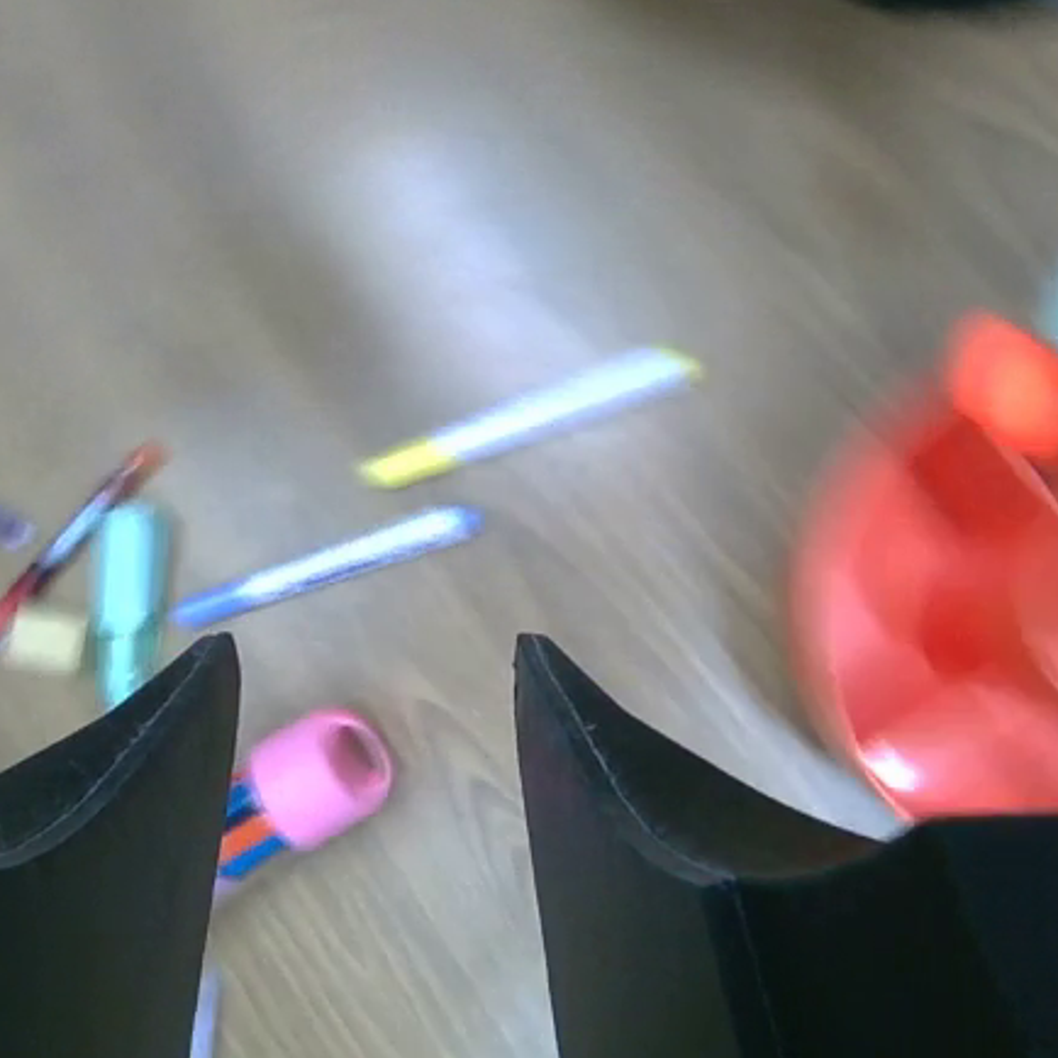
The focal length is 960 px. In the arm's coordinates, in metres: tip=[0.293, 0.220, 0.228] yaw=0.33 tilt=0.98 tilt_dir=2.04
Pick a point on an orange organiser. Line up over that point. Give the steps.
Orange organiser: pixel (883, 671)
Spot straight below the gripper: (517, 634)
Error right in the picture ≈ 0.110 m
Error up in the picture ≈ -0.011 m
Picture right, in the arm's axes = (cos(yaw), sin(yaw)) = (cos(0.33), sin(0.33)) = (0.946, 0.324)
Picture up, in the arm's axes = (-sin(yaw), cos(yaw)) = (-0.324, 0.946)
Move = error right × picture right + error up × picture up = 0.110 × (0.946, 0.324) + (-0.011) × (-0.324, 0.946) = (0.108, 0.025) m
Target = tip + move = (0.293, 0.220) + (0.108, 0.025) = (0.401, 0.245) m
Distance to move = √(0.108² + 0.025²) = 0.111 m
Lined up before moving (within 0.02 m)? 0.111 ≥ 0.02, so no
